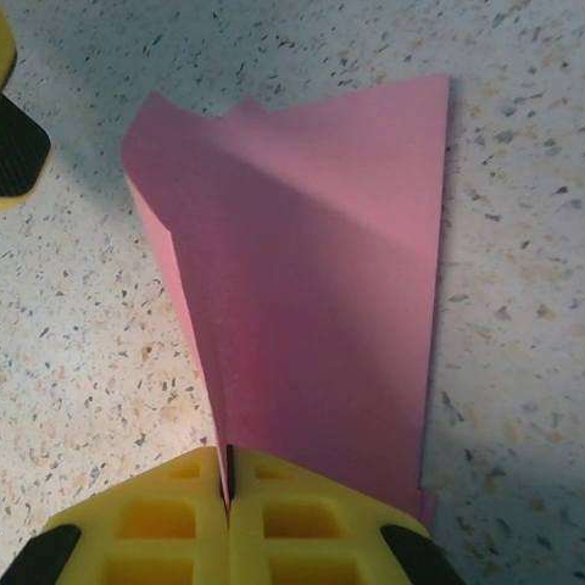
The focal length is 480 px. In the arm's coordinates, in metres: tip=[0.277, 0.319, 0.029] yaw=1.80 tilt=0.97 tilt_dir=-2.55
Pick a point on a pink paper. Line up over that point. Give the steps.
Pink paper: at (291, 219)
Spot straight below the gripper: (271, 480)
Offset right in the image ≈ 0.010 m
Offset up in the image ≈ 0.065 m
Image right, in the arm's axes = (cos(yaw), sin(yaw)) = (cos(1.80), sin(1.80)) = (-0.227, 0.974)
Image up, in the arm's axes = (-sin(yaw), cos(yaw)) = (-0.974, -0.227)
Move = offset right * image right + offset up * image up = 0.010 * (-0.227, 0.974) + 0.065 * (-0.974, -0.227) = (-0.066, -0.005) m
Goal = tip + move = (0.277, 0.319) + (-0.066, -0.005) = (0.211, 0.314) m
Length of the move = sqrt((-0.066)^2 + (-0.005)^2) = 0.066 m
Lined up to begin with (within 0.02 m)? 0.066 >= 0.02, so no
